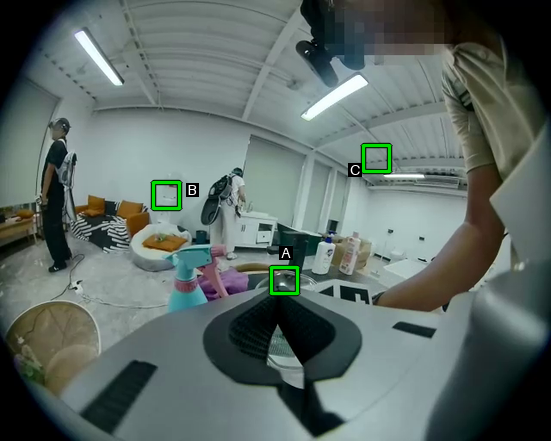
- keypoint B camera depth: 1.87 m
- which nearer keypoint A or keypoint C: keypoint A
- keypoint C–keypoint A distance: 4.05 m
